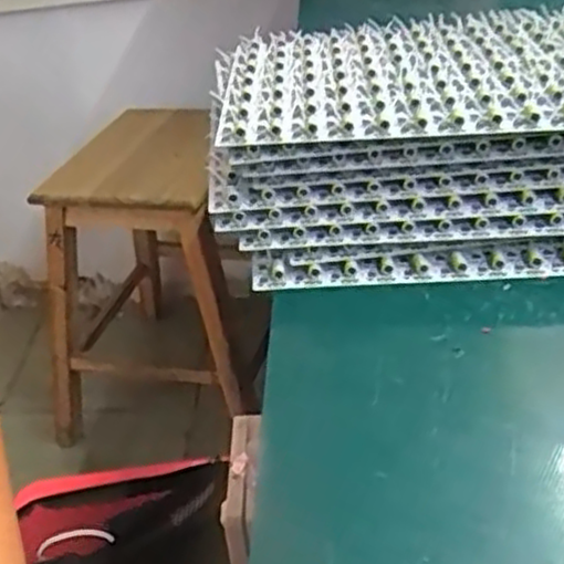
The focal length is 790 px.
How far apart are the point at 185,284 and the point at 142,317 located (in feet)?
0.464

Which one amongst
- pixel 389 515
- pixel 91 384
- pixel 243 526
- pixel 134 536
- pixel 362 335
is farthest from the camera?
pixel 91 384

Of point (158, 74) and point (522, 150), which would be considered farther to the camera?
point (158, 74)

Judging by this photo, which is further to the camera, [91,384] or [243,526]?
[91,384]

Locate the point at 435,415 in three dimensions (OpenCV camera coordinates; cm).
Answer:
(7.5, 6.6, 39.3)

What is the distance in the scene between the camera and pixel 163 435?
56.65 inches

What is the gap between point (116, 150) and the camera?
122.8 centimetres

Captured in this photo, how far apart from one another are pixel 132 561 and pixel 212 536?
0.075m

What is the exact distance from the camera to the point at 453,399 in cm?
40.3

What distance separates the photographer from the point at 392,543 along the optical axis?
0.327 m

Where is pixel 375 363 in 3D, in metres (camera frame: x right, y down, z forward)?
(0.049, 0.044, 0.427)

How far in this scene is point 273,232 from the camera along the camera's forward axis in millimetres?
507

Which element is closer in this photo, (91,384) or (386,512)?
(386,512)

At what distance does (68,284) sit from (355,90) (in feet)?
2.598

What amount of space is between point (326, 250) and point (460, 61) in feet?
0.661

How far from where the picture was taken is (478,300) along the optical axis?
0.478 metres

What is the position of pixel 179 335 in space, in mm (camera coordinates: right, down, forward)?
(-226, 119, 1729)

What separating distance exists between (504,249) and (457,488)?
0.196 metres

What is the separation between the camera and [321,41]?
66.3cm

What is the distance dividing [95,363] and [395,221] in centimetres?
90.2

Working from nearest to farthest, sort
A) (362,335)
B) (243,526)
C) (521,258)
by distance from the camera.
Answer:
(243,526), (362,335), (521,258)

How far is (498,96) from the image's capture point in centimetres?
53.6

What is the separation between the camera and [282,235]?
50.7 centimetres
